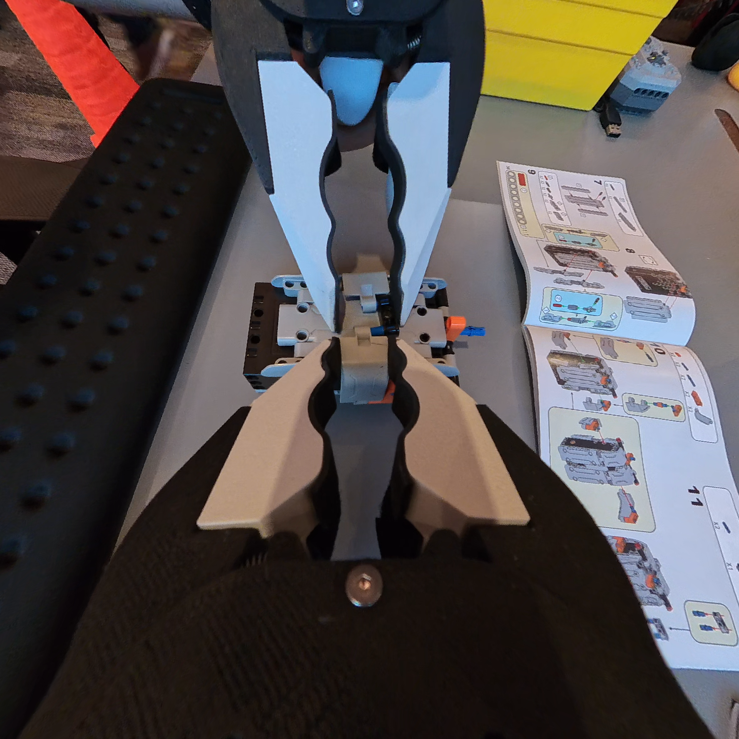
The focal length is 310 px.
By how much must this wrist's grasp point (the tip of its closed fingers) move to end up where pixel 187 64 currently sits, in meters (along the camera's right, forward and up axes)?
(-0.858, 1.313, 1.431)

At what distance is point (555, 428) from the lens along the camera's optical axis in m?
0.189

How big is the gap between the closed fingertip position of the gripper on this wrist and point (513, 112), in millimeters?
347

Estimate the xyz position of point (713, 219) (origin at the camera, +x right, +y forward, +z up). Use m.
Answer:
(0.324, 0.292, 0.141)

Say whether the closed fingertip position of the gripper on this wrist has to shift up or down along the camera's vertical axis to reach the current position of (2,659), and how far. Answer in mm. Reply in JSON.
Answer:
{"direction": "down", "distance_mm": 120}

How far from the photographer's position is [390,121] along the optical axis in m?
0.119

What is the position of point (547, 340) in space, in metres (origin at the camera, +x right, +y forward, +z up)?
(0.121, 0.210, 0.020)

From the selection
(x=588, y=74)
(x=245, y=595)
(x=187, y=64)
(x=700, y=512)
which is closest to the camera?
(x=245, y=595)

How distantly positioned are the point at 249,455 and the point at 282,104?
12.2 centimetres

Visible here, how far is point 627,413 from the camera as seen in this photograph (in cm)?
19.6

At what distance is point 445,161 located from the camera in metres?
0.126

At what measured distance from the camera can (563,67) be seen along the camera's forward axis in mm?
306

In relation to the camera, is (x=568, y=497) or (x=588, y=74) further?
(x=588, y=74)

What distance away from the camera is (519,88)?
0.324m

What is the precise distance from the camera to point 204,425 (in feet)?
0.568

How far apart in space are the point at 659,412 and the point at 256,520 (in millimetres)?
249

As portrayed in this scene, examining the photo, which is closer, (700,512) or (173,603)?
(173,603)

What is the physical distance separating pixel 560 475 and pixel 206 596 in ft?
0.629

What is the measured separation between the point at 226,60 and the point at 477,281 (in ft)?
0.615

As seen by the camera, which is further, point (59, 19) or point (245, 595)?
point (59, 19)

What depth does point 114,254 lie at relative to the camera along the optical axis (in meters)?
0.186

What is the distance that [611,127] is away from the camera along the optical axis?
324mm

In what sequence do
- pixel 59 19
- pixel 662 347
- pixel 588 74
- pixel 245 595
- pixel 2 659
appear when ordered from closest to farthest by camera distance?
pixel 245 595 < pixel 2 659 < pixel 662 347 < pixel 588 74 < pixel 59 19

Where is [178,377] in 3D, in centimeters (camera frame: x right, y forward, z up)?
(-11.2, 18.3, -0.4)

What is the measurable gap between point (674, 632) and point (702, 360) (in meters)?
0.180

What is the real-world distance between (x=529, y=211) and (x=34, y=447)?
0.359 metres

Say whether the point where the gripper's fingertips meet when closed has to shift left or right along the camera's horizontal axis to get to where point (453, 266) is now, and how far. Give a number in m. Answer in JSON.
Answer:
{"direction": "right", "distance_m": 0.066}
